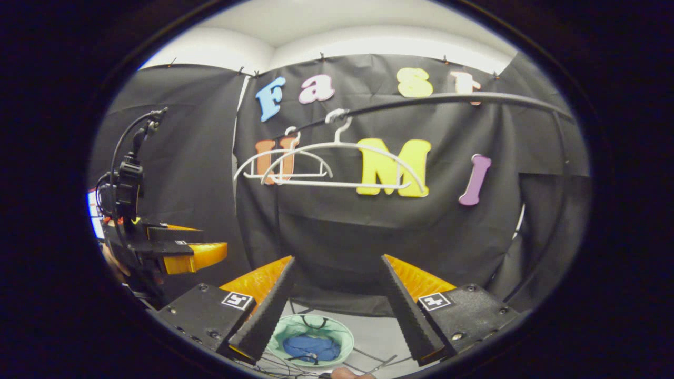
**Question:** Any idea how far the spot at 446,219 is from the spot at 253,92 in cm?
**Answer:** 157.1

**Question:** the depth at the spot at 253,92 in cm?
**Answer:** 92.9

**Question:** How far is the spot at 338,79 located from the spot at 236,133 in cm?
**Answer:** 79.9

**Question:** whether the spot at 446,219 is farther from the viewer than the spot at 236,133
**Answer:** No

**Question:** Along the viewing direction, how far away is the spot at 211,181 in cm?
**Answer:** 81.5

**Question:** Depth reading at the spot at 338,79 in cm?
**Answer:** 76.4

**Question:** Can you tell how far the spot at 376,281 is from the camera in cm?
**Answer:** 88.6

